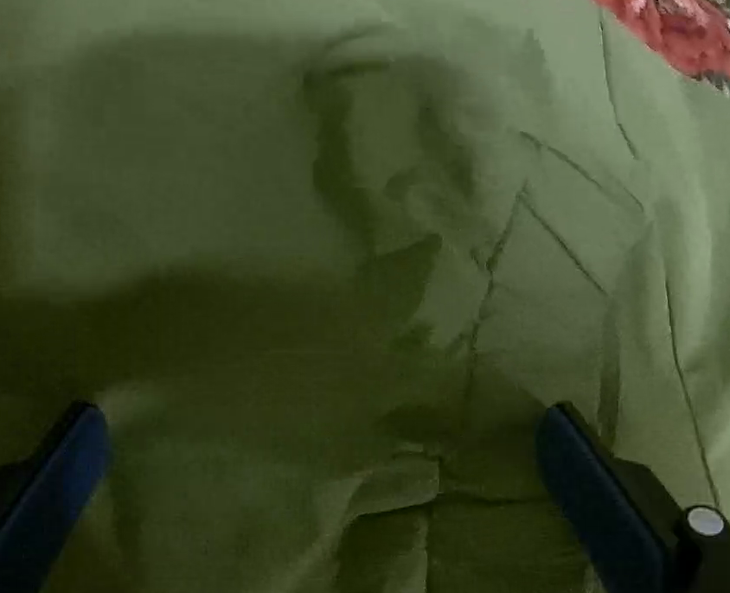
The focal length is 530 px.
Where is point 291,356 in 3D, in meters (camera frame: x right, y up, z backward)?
(-0.017, -0.014, -0.120)

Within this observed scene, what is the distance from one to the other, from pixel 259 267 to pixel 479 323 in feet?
0.193

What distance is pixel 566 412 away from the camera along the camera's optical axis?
11.2cm

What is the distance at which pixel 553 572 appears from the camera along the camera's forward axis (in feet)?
0.389

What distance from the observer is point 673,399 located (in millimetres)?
142

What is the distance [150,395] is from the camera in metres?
0.110

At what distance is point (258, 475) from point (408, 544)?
0.130 ft

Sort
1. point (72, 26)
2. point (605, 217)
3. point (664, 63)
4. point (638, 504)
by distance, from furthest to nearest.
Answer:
point (664, 63)
point (605, 217)
point (72, 26)
point (638, 504)

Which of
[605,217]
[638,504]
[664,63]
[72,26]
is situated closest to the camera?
[638,504]

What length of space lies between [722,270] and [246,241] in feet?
0.553

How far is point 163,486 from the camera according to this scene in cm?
10.7

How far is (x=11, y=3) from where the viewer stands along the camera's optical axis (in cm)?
9.5

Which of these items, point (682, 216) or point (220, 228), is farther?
point (682, 216)

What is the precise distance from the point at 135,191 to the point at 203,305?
1.20 inches

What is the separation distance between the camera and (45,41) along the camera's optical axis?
0.099m

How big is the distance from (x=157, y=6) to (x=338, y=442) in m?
0.112

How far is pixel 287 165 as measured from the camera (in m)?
0.123

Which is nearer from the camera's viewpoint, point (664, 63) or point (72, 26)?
point (72, 26)

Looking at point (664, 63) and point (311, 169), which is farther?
point (664, 63)

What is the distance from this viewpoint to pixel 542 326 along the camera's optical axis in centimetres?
14.2

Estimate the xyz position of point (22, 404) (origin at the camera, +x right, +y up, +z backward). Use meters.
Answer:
(-0.078, -0.026, -0.103)

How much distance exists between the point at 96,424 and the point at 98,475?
11 mm

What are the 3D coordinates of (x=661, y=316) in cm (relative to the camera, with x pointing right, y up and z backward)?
(9.5, -0.8, -15.2)
